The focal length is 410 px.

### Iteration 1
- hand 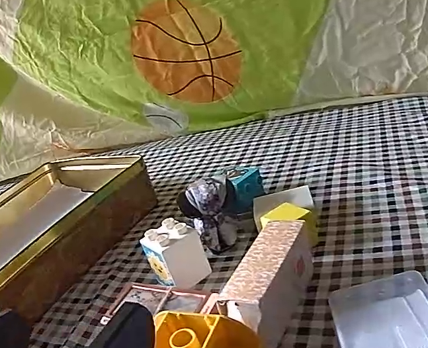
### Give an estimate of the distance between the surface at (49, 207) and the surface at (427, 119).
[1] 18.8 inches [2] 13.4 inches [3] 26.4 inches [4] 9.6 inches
1


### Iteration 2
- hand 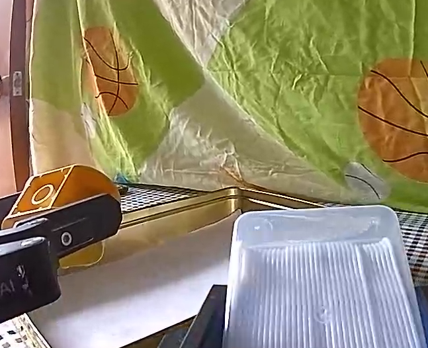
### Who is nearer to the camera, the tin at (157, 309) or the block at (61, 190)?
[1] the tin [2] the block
2

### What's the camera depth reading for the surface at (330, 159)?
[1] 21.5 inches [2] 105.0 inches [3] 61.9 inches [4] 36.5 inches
1


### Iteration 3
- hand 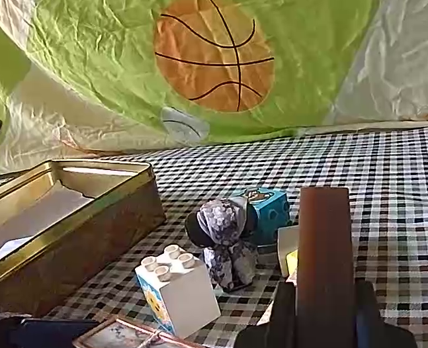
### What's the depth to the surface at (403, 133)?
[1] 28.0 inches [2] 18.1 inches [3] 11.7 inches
2

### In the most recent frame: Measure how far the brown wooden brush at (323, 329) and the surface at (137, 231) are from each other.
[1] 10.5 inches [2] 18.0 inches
1

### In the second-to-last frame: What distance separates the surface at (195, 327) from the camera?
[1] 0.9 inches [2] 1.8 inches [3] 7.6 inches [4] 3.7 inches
4

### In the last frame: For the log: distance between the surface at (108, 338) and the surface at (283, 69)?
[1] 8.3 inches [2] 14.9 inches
2

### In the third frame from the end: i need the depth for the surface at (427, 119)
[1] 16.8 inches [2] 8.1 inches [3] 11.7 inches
1

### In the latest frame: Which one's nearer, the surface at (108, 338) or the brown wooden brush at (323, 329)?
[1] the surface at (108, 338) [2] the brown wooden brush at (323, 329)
2

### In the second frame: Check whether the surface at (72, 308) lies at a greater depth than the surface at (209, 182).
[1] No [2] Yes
1

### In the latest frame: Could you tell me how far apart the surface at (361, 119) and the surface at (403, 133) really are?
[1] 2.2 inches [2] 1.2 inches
1

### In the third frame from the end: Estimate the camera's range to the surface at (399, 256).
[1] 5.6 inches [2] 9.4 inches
2

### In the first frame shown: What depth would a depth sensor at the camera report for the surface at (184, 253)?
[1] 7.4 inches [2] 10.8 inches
2

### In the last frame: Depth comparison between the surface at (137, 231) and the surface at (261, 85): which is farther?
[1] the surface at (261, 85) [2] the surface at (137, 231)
1

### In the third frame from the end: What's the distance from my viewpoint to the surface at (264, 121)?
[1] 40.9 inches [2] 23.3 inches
2

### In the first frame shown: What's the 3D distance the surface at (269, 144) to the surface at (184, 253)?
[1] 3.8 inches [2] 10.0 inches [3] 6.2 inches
2

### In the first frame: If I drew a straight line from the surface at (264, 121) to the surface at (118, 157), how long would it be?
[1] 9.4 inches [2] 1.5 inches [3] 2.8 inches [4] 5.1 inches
1

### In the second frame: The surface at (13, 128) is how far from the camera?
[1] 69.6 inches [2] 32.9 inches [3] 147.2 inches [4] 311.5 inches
2

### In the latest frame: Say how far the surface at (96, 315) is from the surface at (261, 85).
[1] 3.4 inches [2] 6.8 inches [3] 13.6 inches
3

